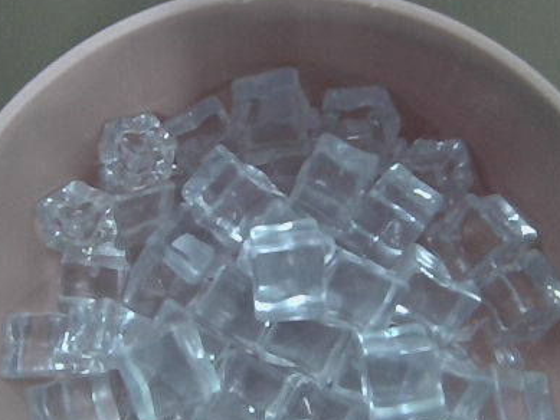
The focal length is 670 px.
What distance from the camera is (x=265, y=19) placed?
0.180 metres

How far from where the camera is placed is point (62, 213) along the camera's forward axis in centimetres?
21.4

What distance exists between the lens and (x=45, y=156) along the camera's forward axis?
0.195 meters

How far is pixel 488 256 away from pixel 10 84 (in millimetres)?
192

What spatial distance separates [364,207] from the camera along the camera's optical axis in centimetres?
21.2

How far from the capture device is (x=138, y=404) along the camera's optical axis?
20.6 cm

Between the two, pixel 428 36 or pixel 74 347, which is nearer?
pixel 428 36

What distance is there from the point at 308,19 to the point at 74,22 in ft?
0.404

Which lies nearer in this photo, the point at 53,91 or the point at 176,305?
the point at 53,91

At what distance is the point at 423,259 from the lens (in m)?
0.214

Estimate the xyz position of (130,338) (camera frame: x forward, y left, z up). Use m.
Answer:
(0.212, 0.049, -0.042)

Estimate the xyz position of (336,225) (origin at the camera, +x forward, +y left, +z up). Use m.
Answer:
(0.210, -0.017, -0.005)

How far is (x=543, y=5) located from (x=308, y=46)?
122mm

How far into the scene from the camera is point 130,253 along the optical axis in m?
0.219

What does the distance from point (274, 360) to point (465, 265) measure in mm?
68

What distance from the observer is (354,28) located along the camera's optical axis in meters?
0.184

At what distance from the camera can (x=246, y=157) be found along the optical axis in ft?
0.711

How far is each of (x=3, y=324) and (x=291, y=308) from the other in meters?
0.092

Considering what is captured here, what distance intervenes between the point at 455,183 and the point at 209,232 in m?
0.081

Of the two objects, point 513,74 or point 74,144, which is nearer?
point 513,74

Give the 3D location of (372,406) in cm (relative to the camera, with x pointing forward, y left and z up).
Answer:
(19.0, -2.6, -5.6)
